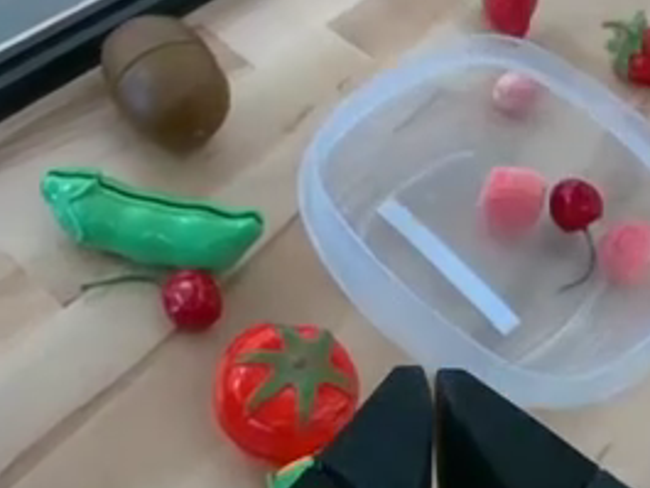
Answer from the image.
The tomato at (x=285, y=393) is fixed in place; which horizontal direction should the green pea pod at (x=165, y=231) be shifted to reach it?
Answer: Right
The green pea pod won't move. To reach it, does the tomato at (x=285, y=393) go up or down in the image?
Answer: Up
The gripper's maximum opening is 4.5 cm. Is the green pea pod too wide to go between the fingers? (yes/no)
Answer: No
